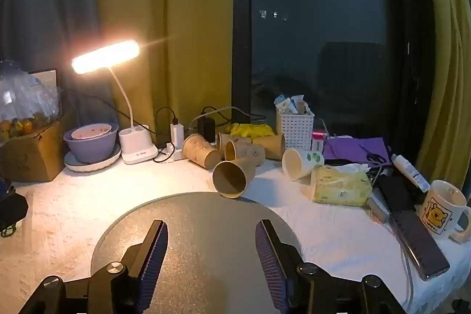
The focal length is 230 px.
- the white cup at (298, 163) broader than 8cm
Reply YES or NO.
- NO
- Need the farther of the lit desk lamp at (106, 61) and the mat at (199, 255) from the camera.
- the lit desk lamp
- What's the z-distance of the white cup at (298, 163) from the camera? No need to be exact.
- 18in
